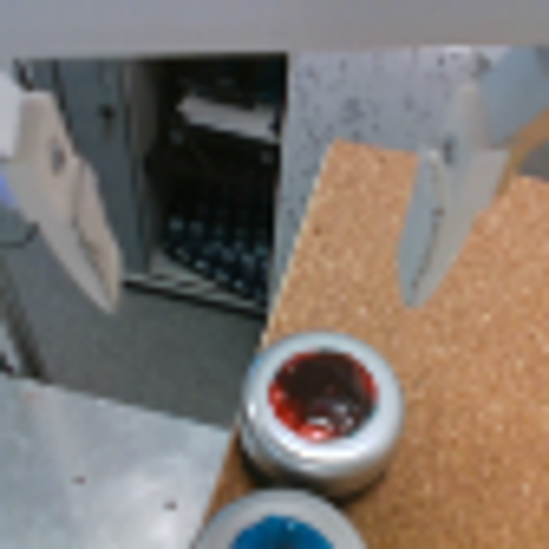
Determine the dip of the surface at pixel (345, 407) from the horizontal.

5°.

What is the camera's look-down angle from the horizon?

49°.

